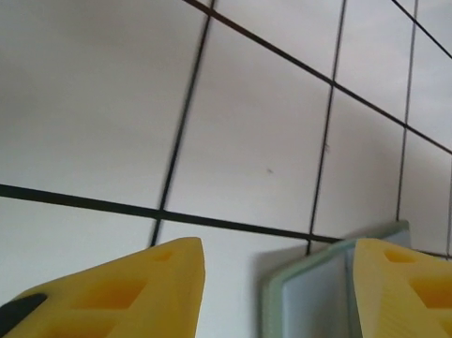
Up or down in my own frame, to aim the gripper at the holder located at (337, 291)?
down
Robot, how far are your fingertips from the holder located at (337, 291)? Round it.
approx 16 centimeters
